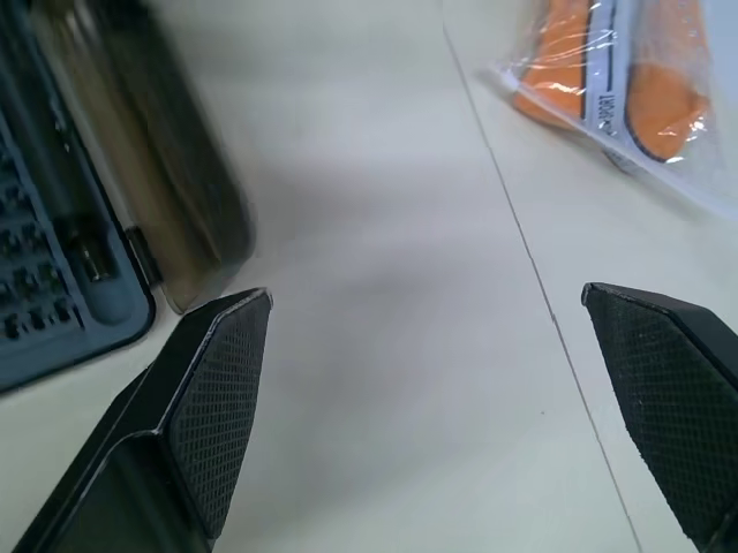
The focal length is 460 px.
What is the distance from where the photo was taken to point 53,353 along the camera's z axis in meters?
0.172

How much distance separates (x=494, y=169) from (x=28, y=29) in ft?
0.912

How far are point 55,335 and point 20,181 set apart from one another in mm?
67

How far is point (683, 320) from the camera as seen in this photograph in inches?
2.82

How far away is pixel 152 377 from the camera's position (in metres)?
0.064

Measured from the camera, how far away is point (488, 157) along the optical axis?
32.8cm

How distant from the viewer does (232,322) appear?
8.0 centimetres

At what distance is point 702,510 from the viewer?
66 millimetres

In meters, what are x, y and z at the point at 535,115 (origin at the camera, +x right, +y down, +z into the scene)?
(0.129, -0.119, 0.339)

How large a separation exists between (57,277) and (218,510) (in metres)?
0.154

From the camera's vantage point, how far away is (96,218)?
0.194 m

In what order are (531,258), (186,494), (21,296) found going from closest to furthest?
(186,494), (21,296), (531,258)

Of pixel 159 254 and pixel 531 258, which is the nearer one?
pixel 159 254

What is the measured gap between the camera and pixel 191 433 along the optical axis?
0.063 m

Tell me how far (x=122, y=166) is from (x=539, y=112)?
0.281 metres

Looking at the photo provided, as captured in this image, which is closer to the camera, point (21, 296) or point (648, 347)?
point (648, 347)

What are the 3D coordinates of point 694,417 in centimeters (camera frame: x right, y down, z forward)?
(4.9, 2.1, 6.7)

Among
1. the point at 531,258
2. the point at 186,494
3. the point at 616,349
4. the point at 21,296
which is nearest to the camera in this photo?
the point at 186,494

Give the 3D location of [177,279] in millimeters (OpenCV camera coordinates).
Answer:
(-83, 2, 202)

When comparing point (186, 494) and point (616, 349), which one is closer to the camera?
point (186, 494)

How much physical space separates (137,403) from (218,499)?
21 millimetres

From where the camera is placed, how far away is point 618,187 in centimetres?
38.3
